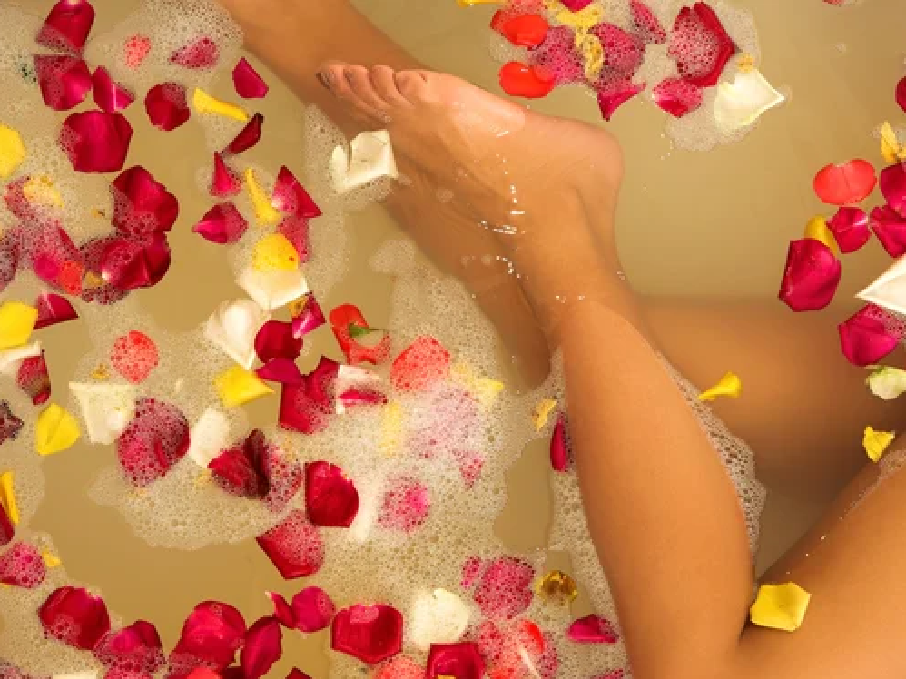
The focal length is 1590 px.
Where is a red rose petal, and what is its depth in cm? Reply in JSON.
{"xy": [153, 442], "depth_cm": 109.1}
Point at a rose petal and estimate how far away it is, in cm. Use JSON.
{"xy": [367, 632], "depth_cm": 107.1}
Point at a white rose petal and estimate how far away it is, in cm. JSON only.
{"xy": [901, 287], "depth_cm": 107.7}
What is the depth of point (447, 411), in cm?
110.6
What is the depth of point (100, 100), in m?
1.12
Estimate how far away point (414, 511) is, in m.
1.10
